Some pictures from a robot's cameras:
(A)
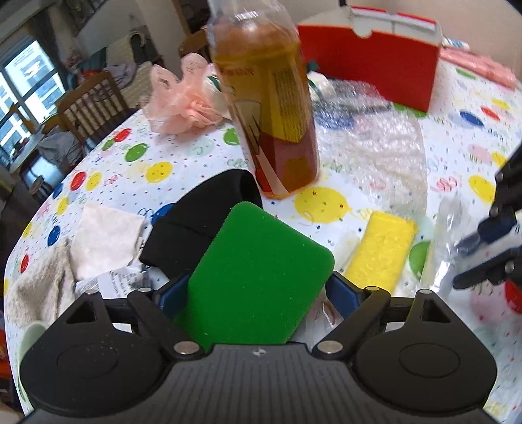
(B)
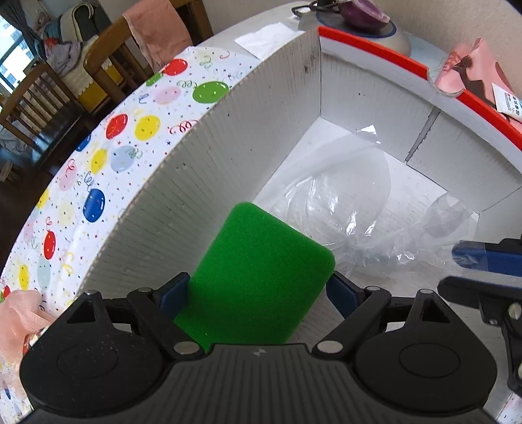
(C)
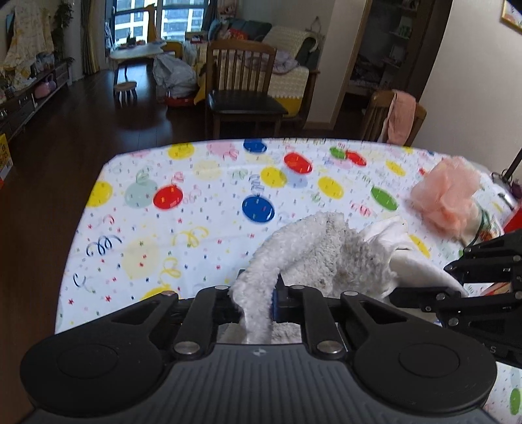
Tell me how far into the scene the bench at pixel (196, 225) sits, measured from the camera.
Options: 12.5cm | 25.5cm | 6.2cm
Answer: 25.5cm
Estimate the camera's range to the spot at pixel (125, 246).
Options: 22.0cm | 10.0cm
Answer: 22.0cm
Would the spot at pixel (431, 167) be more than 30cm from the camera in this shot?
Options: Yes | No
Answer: Yes
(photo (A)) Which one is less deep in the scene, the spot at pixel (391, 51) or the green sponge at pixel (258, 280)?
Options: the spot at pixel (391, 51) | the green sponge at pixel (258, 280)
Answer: the green sponge at pixel (258, 280)
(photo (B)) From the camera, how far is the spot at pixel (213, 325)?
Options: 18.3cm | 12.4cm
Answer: 12.4cm
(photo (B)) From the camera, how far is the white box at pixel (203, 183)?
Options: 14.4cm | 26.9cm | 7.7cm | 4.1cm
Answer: 14.4cm
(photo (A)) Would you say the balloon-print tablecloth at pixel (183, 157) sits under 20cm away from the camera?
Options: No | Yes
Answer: No
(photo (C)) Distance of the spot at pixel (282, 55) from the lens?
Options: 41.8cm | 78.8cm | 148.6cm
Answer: 148.6cm
